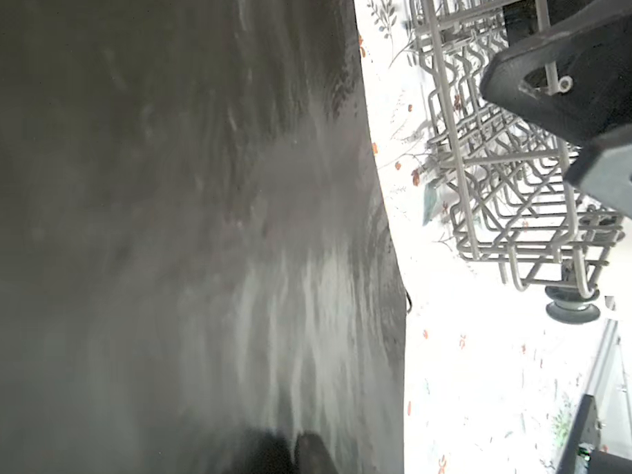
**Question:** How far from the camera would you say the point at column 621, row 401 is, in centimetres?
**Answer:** 83.8 centimetres

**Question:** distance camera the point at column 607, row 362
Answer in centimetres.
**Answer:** 78.4 centimetres

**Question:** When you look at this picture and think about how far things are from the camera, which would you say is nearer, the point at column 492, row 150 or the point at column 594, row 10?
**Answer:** The point at column 594, row 10

